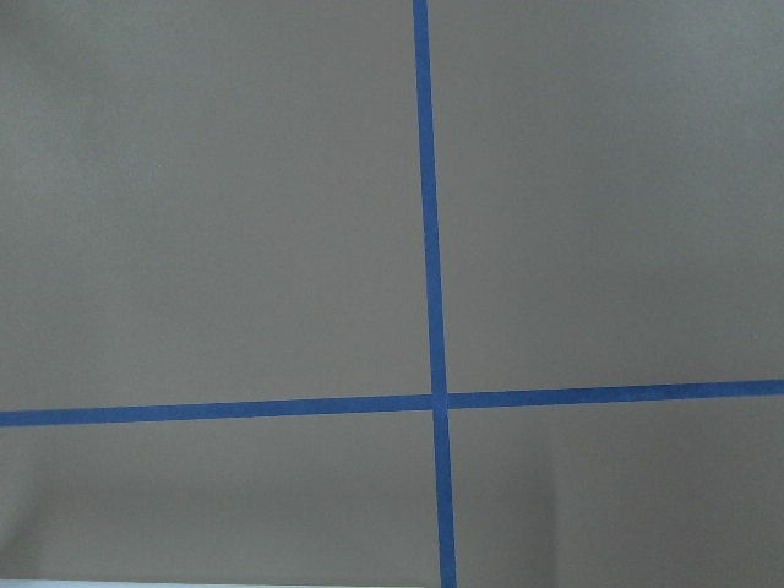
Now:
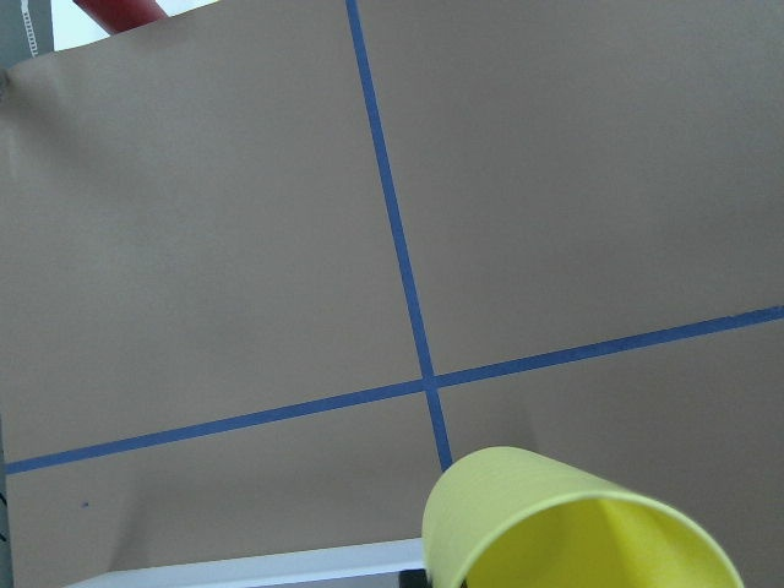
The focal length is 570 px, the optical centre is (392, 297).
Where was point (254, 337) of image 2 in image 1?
[222, 306]
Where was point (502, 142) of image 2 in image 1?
[575, 121]
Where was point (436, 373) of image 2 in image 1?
[450, 390]
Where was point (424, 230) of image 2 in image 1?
[462, 211]
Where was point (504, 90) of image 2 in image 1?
[587, 56]
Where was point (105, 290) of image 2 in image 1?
[27, 209]
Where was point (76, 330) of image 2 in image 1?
out of view
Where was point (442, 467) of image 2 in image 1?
[439, 505]
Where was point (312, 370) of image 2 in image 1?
[294, 361]
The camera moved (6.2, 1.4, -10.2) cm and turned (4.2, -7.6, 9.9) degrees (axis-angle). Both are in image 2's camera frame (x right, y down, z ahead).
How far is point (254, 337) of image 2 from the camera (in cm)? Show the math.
In image 1: (222, 306)
Lens distortion: small
With the camera's turn undone = (222, 306) rotated by (-4.2, 7.6, -9.9) degrees = (308, 369)
Disparity in x = 308 - 254 = 54 px
Pixels from centre = 308 - 392 = -84 px
Depth = (focal length * move right - pixels from centre * move ahead) / disparity = (570 * 6.2 - (-84) * (-10.2)) / 54 = (3534 - 856.8) / 54 = 2677.2 / 54 = 49.6 cm
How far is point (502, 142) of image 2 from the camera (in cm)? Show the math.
In image 1: (575, 121)
Lens distortion: small
With the camera's turn undone = (575, 121) rotated by (-4.2, 7.6, -9.9) degrees = (626, 122)
Disparity in x = 626 - 502 = 124 px
Pixels from centre = 626 - 392 = 234 px
Depth = (focal length * move right - pixels from centre * move ahead) / disparity = (570 * 6.2 - 234 * (-10.2)) / 124 = (3534 - (-2386.8)) / 124 = 5920.8 / 124 = 47.7 cm
